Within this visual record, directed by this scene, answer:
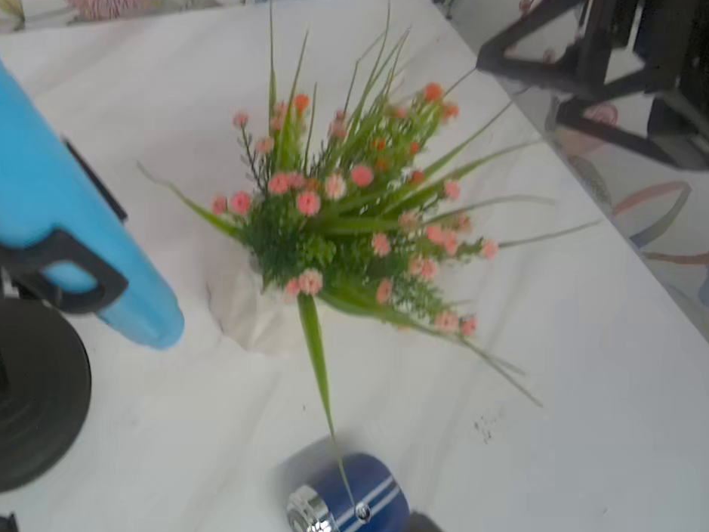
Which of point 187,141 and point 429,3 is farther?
point 429,3

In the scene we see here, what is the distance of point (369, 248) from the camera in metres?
0.248

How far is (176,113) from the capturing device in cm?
42.3

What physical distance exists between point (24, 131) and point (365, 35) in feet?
1.737

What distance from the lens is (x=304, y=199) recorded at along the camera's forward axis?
0.758 ft

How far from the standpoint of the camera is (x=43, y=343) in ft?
0.915

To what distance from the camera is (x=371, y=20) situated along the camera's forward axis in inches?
23.91

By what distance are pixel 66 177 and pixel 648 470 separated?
492 mm

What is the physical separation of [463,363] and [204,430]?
218 mm

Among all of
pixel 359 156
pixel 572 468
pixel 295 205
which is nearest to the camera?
pixel 295 205

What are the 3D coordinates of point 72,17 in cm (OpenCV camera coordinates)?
(-26.4, -22.2, 42.6)

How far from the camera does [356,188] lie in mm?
255

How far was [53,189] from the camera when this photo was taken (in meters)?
0.125

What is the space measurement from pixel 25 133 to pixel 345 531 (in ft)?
0.889

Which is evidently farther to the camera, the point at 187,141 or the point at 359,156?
the point at 187,141

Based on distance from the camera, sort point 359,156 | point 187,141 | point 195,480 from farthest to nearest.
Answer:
point 187,141
point 195,480
point 359,156

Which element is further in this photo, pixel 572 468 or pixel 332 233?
pixel 572 468

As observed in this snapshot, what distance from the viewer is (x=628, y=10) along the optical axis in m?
0.270

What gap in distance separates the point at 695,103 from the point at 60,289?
0.279 m

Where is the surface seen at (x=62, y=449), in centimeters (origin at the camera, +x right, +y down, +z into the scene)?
(-16.9, 10.1, 26.4)

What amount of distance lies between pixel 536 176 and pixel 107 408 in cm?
48.2

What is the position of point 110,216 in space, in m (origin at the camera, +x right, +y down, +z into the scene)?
(-0.082, -0.016, 0.156)

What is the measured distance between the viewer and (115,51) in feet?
1.384
